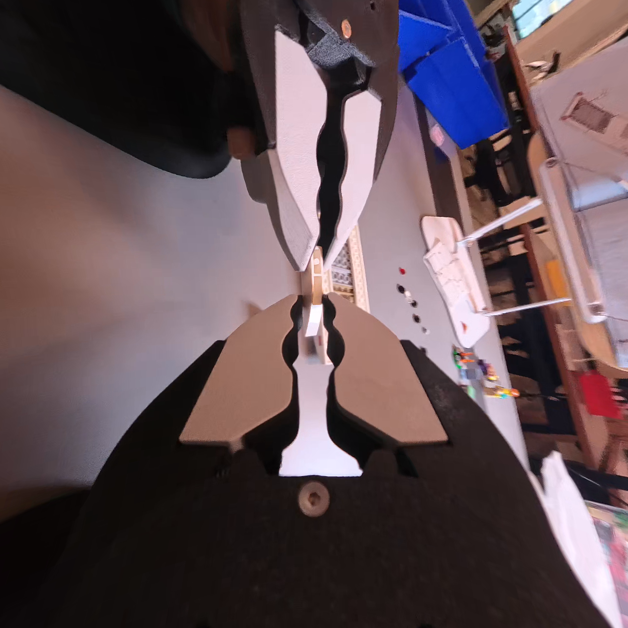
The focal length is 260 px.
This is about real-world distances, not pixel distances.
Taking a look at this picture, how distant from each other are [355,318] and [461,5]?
84.3 centimetres

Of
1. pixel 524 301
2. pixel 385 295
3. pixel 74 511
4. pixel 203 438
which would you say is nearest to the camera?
pixel 203 438

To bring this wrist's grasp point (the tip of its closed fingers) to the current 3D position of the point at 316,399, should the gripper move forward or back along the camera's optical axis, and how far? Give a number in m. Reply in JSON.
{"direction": "forward", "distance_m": 0.071}

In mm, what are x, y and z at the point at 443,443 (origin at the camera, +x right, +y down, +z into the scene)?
(31, 31, 63)

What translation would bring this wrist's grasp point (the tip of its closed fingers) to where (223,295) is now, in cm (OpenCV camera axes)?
(-6.3, -0.4, 3.9)

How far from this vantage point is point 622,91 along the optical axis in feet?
1.008

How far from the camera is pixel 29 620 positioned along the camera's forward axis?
0.130ft

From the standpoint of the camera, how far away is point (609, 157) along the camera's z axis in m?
0.304

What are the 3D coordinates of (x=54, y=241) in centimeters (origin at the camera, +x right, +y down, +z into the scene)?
(-12.9, -3.6, 13.1)

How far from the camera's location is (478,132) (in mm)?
625

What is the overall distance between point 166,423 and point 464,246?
0.570 metres

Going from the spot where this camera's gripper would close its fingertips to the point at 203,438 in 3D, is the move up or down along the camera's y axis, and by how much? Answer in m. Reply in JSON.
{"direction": "down", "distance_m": 0.039}

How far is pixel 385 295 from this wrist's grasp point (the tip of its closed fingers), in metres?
0.190

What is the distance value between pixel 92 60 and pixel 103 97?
0.066 ft

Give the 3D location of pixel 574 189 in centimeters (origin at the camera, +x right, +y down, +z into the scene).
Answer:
(31.3, -14.9, 31.6)

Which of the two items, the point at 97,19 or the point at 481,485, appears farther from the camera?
the point at 97,19

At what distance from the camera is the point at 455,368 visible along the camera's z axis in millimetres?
393

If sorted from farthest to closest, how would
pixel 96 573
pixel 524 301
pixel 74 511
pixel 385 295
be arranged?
pixel 524 301 → pixel 385 295 → pixel 74 511 → pixel 96 573

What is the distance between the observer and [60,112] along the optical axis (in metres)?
0.141

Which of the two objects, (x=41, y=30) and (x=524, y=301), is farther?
(x=524, y=301)

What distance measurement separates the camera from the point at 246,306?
192mm

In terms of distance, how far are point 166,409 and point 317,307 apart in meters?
0.086

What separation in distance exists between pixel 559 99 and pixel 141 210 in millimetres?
503

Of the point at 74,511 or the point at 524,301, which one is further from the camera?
the point at 524,301

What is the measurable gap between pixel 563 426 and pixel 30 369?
6.344 ft

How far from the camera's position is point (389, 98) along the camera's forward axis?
14.2cm

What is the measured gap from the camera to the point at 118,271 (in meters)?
0.147
